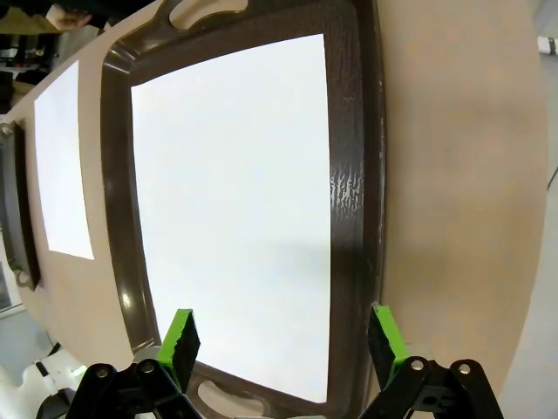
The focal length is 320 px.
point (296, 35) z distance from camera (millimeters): 199
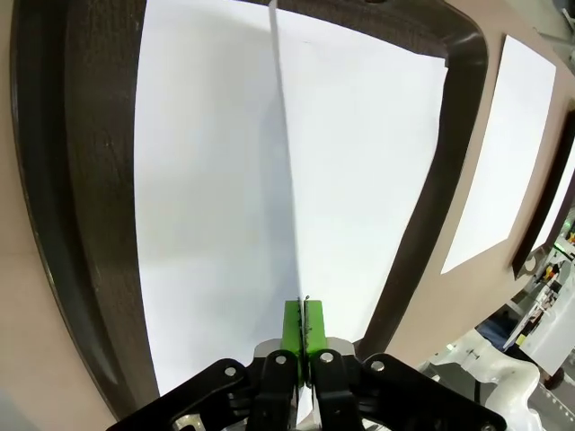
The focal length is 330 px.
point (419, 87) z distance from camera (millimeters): 208
